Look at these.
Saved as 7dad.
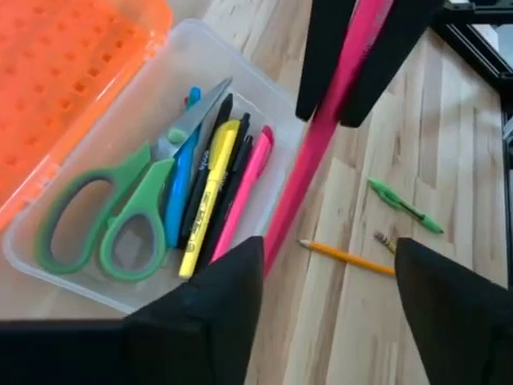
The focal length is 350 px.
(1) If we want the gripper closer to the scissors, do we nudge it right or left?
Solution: left
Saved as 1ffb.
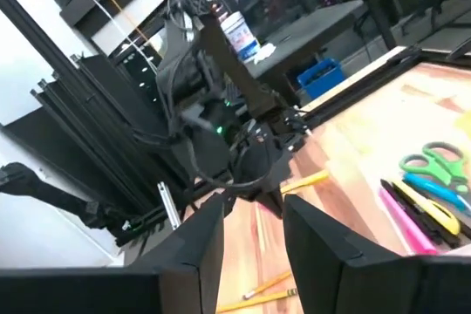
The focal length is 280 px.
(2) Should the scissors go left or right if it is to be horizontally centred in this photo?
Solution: left
